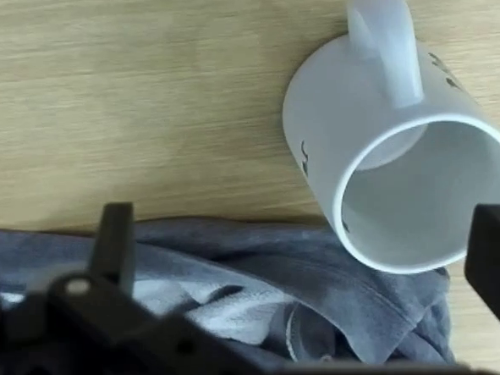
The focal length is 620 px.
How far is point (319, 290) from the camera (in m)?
0.382
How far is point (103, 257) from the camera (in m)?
0.128
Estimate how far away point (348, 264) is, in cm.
40.0
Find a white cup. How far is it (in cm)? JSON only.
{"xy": [404, 157], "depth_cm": 37.3}
